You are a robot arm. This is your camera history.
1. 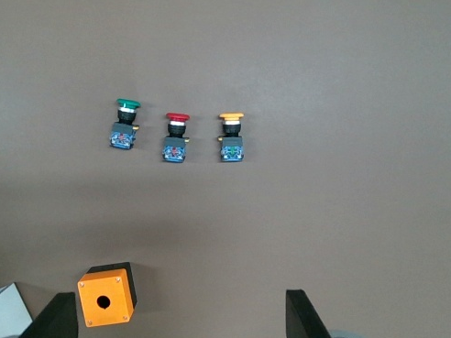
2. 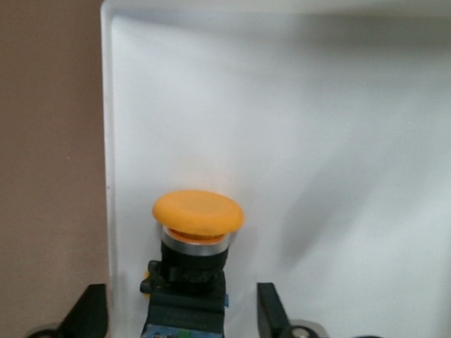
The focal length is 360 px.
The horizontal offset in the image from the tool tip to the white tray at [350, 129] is 7.9 cm right.
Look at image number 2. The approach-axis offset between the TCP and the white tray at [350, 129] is 0.9 cm.
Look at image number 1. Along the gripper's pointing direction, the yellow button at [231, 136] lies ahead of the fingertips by 41.6 cm.
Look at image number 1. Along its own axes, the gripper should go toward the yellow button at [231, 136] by 5.8 cm right and 6.4 cm up.
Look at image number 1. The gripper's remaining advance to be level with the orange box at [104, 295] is 38.0 cm.
